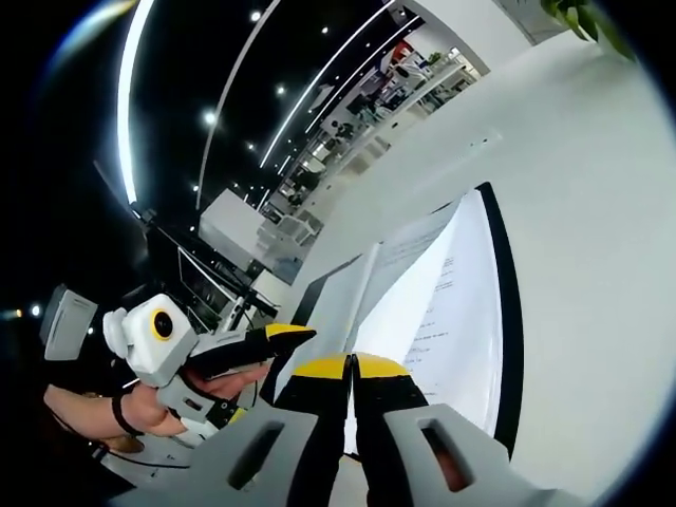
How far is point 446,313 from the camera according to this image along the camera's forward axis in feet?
0.580

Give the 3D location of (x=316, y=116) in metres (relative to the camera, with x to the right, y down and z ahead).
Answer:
(-0.747, -3.534, 4.720)

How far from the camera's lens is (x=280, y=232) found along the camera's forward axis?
3.608 metres

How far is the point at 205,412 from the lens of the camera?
4.27 inches

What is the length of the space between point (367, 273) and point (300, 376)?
27.0 centimetres

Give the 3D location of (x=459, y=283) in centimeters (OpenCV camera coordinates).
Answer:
(10.4, 2.3, 18.4)

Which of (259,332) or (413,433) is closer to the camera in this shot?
(413,433)

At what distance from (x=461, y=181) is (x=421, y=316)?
0.744 ft

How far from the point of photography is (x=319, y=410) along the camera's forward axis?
6.2 cm

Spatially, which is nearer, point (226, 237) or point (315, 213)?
point (315, 213)

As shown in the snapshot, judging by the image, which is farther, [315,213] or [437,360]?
[315,213]

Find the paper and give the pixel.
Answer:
(423, 306)

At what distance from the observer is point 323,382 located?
7.9 centimetres

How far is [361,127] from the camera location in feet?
15.261

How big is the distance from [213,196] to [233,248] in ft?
4.626

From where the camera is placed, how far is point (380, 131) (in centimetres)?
205.8

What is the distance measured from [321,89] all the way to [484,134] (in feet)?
18.692

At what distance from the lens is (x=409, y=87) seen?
10.725 ft
